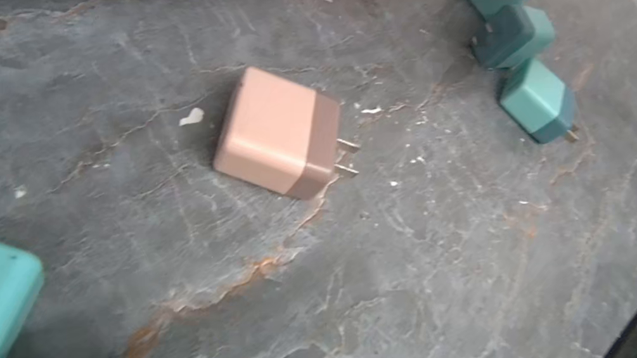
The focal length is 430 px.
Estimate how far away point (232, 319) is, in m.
0.156
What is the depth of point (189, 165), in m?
0.173
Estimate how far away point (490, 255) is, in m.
0.238
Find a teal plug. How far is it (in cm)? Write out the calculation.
Location: (539, 100)
Endpoints: (521, 126), (565, 84)
Apparent size = sqrt((565 - 521)**2 + (126 - 84)**2) = 61 px
Physical size ~ 4.2 cm
Depth = focal length * physical size / apparent size = 430 * 4.2 / 61 = 29.6 cm
